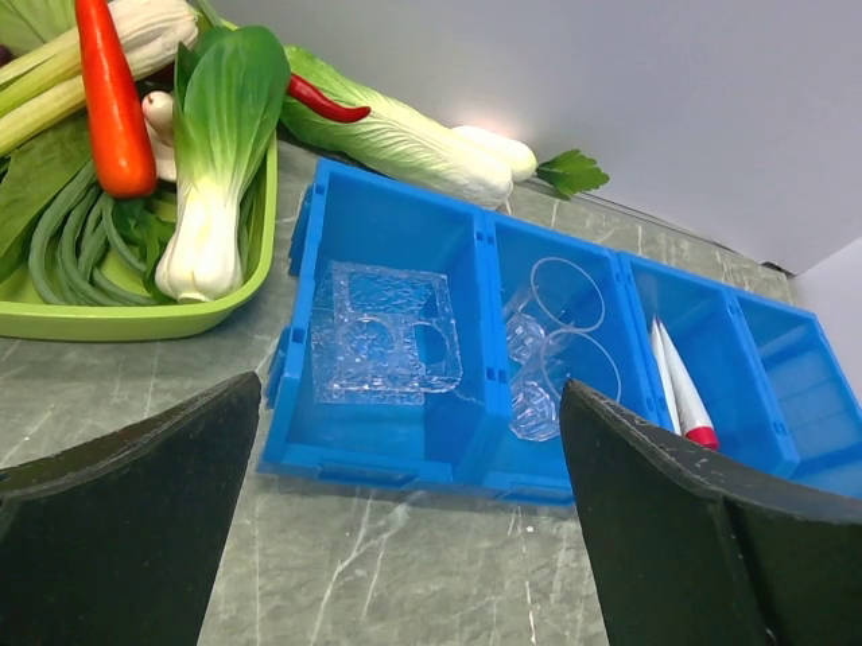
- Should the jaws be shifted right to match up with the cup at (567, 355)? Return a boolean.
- true
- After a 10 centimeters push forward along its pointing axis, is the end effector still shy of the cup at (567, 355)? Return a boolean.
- true
